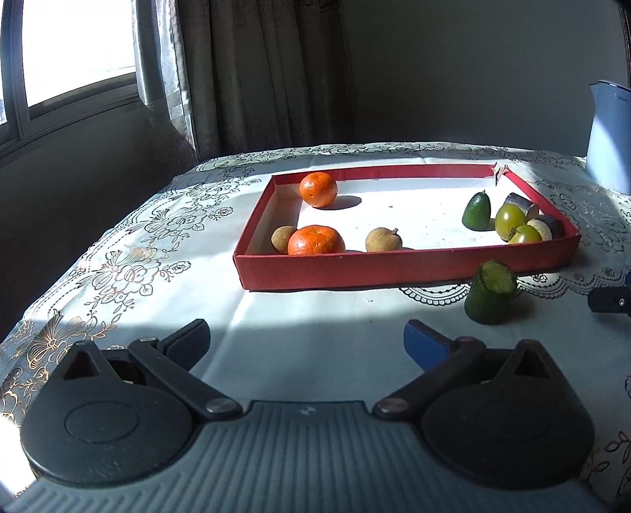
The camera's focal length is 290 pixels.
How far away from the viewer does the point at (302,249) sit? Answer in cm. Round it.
I'd estimate 23 cm.

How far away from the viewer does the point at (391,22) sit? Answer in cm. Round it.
I'd estimate 97 cm.

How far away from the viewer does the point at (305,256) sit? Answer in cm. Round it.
I'd estimate 21 cm.

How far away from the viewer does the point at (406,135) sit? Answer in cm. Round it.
I'd estimate 122 cm.

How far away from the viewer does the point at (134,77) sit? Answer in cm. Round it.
I'd estimate 62 cm.

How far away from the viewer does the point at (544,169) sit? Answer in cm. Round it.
I'd estimate 43 cm.

